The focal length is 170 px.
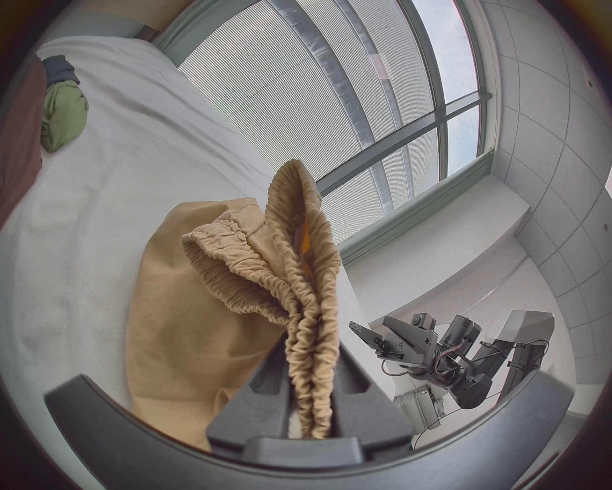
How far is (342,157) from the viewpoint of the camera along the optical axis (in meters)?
1.300

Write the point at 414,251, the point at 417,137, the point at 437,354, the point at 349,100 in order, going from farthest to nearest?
1. the point at 414,251
2. the point at 417,137
3. the point at 349,100
4. the point at 437,354

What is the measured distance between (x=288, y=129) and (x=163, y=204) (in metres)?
1.111

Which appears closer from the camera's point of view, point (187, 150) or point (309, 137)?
point (187, 150)

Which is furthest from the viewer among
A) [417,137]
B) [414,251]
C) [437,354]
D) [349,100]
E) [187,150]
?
[414,251]

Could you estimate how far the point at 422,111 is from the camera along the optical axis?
105.6cm

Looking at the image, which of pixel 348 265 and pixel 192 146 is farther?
pixel 348 265

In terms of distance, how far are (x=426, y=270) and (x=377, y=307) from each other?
0.712 meters

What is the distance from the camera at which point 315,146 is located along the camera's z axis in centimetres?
116.5

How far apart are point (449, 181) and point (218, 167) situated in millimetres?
2275

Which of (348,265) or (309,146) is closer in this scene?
(309,146)

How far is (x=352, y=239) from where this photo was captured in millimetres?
1813

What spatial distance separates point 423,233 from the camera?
177.8 cm

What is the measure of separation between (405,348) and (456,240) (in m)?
2.126

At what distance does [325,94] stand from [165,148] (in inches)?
44.67

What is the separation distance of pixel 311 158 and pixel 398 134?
2.669ft

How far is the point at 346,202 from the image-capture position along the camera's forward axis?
1.533 metres

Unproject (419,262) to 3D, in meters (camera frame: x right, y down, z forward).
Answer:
(1.319, 0.198, 1.692)

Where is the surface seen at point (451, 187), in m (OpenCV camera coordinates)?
(1.763, -0.709, 1.537)

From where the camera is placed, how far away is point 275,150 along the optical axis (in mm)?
1104

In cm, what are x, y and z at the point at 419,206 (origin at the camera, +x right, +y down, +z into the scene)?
(129.9, -44.1, 163.8)

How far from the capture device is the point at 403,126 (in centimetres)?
116.1

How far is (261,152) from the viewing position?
42.59 inches
